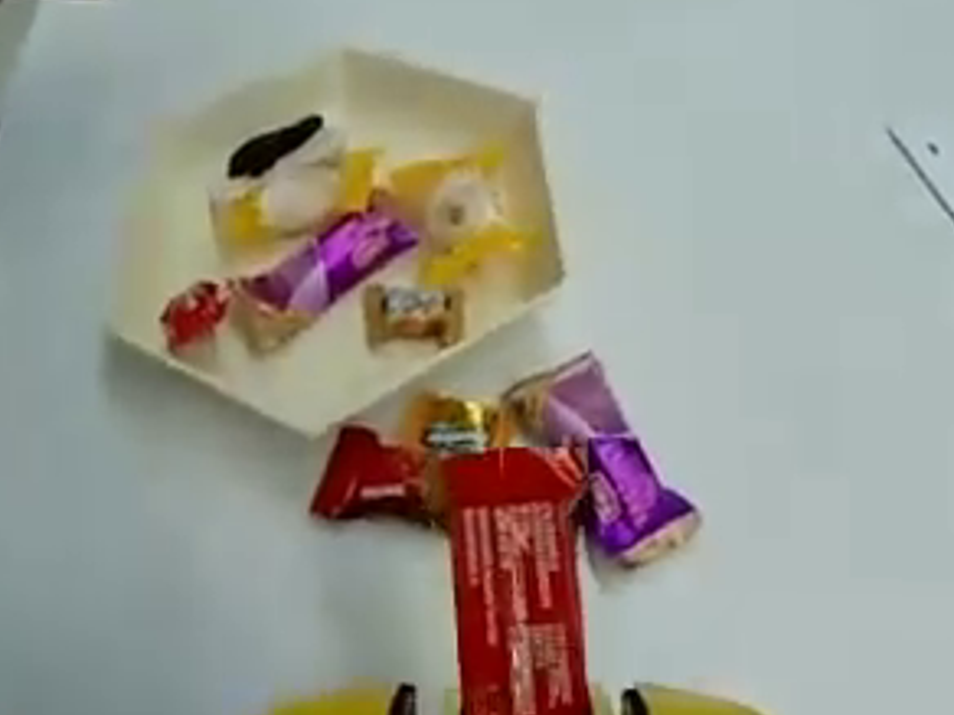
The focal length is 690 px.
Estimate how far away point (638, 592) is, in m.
0.249
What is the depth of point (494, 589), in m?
0.136
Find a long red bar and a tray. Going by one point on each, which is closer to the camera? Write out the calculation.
Long red bar: at (508, 628), depth ≈ 13.2 cm
Tray: at (171, 285), depth ≈ 28.6 cm
Compare the depths: 13.2 < 28.6
Answer: long red bar
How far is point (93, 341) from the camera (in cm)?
27.9
